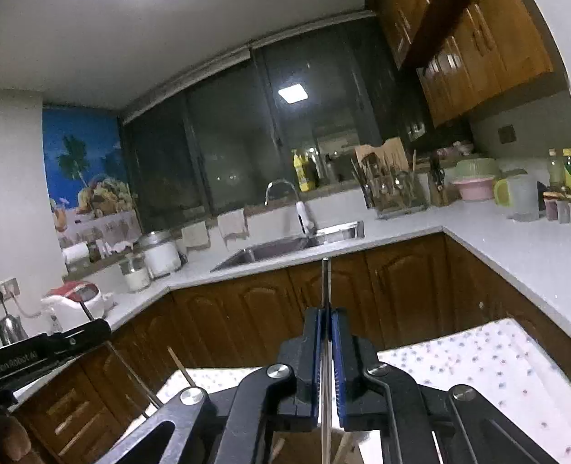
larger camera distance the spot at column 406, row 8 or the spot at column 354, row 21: The spot at column 354, row 21.
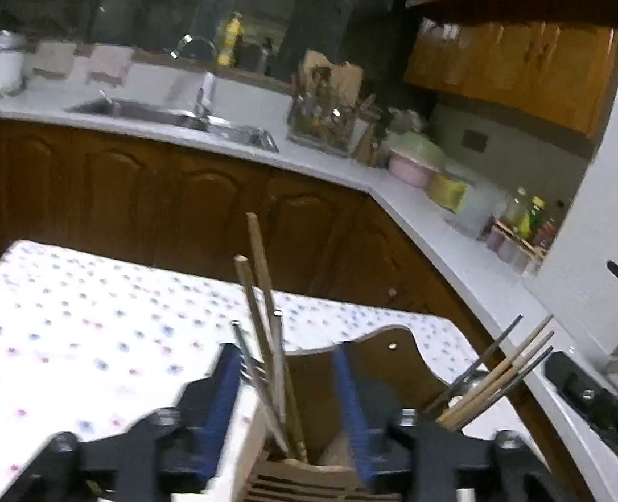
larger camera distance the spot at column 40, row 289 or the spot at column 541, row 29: The spot at column 541, row 29.
